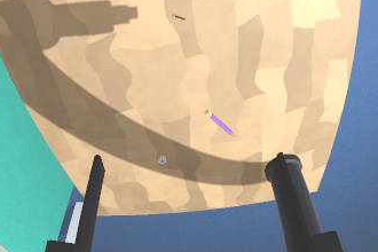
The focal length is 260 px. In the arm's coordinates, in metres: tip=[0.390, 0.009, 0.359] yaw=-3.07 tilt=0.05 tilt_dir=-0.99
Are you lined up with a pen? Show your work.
Pen: at (219, 123)
Where the gripper would land: (183, 14)
Error right in the image: about 0.072 m
Error up in the image: about -0.202 m
Image right, in the arm's axes = (cos(yaw), sin(yaw)) = (cos(-3.07), sin(-3.07)) = (-0.997, -0.072)
Image up, in the arm's axes = (-sin(yaw), cos(yaw)) = (0.072, -0.997)
Move = error right * image right + error up * image up = 0.072 * (-0.997, -0.072) + (-0.202) * (0.072, -0.997) = (-0.086, 0.196) m
Goal = tip + move = (0.390, 0.009) + (-0.086, 0.196) = (0.304, 0.205) m
Distance to move = sqrt((-0.086)^2 + 0.196^2) = 0.214 m
Lined up (within 0.02 m)? 0.214 >= 0.02, so no
